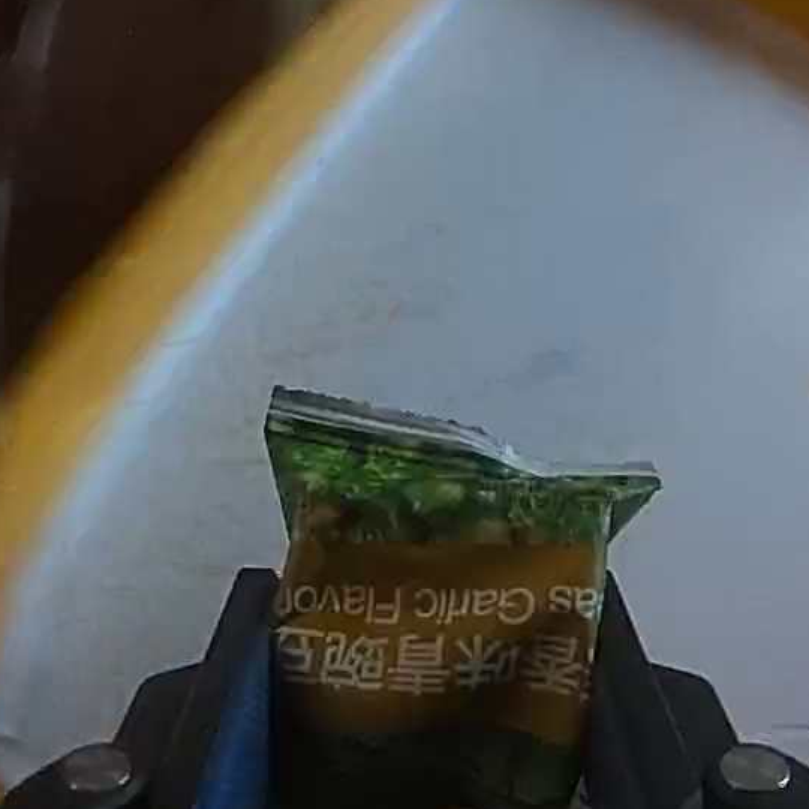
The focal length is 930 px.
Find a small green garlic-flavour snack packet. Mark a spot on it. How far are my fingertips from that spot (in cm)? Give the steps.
Where the fingertips would meet: pixel (421, 595), depth ≈ 13.1 cm
Small green garlic-flavour snack packet: pixel (445, 617), depth ≈ 9.8 cm
Ahead = object depth − fingertip depth = 9.8 − 13.1 = -3.3 cm
Right of the fingertips ≈ 0.3 cm
Down from the fingertips ≈ -0.6 cm
Total distance = √(ahead² + right² + down²) = √((-3.3)² + 0.3² + (-0.6)²) = 3.4 cm
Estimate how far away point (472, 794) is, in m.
0.094
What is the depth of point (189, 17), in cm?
27.6
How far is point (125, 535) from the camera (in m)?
0.151
